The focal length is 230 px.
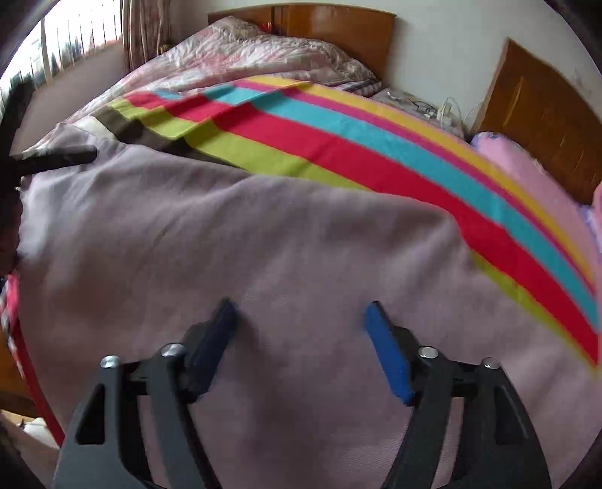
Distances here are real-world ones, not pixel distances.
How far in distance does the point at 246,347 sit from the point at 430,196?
0.189m

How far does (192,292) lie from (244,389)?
2.26 inches

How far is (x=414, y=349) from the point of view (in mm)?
74

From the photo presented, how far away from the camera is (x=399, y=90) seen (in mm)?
1024

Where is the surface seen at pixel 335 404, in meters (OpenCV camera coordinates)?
(0.015, 0.070, 0.088)

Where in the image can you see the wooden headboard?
(331,26)

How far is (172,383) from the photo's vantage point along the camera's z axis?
5.4 centimetres

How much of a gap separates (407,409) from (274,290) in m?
0.091

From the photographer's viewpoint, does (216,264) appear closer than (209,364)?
No

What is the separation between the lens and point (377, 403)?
8.7 cm

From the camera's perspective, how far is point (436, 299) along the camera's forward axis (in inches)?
4.42

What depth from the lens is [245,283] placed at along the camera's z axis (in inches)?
4.65

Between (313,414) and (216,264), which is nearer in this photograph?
(313,414)

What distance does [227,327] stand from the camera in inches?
3.84

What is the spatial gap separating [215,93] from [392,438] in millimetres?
455

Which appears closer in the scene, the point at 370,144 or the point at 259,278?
the point at 259,278

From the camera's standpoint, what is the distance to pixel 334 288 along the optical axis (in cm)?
11.7

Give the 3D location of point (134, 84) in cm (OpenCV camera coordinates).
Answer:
(-98.7, -97.2, 83.2)

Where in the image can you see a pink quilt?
(245, 49)
